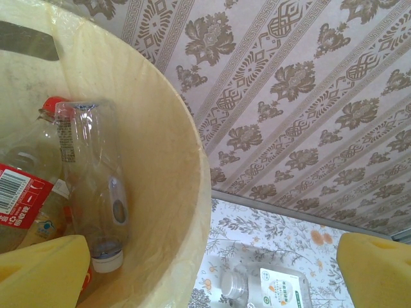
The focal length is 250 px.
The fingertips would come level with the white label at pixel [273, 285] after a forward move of 21.9 cm.
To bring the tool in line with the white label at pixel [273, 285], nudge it right.
